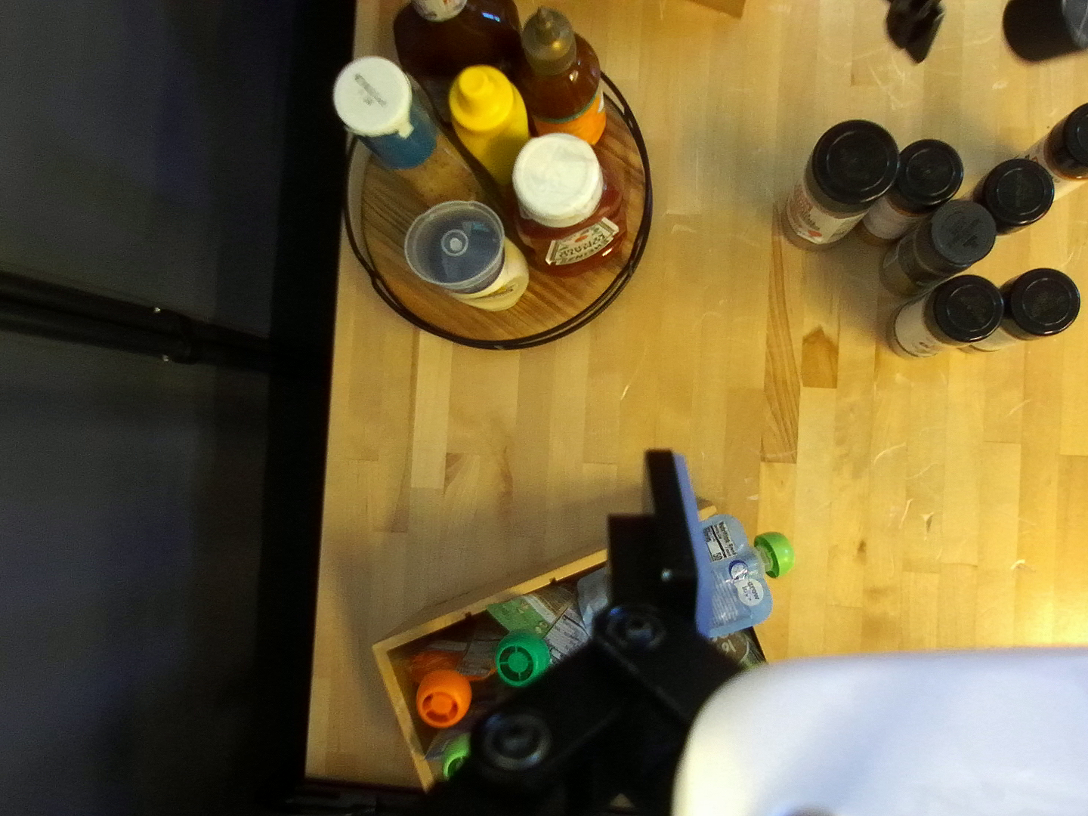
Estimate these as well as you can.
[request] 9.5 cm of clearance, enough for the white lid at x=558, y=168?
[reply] Yep
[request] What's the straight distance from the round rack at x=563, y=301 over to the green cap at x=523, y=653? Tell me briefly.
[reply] I'd say 27.7 cm.
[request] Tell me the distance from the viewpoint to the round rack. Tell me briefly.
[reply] Maybe 62.4 cm.
